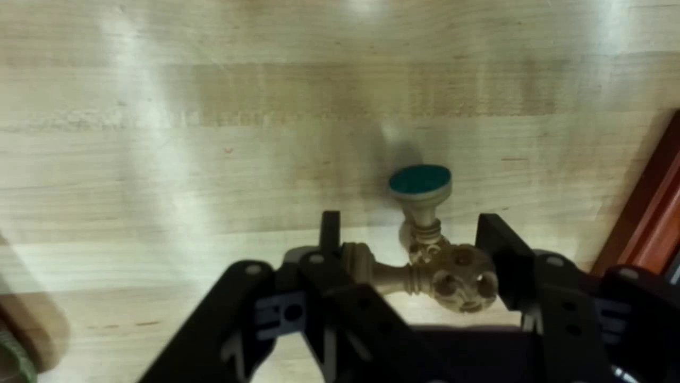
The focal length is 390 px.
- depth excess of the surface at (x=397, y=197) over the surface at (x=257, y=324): 0.058 meters
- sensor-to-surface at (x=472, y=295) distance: 0.132 meters
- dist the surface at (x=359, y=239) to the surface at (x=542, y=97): 0.109 meters
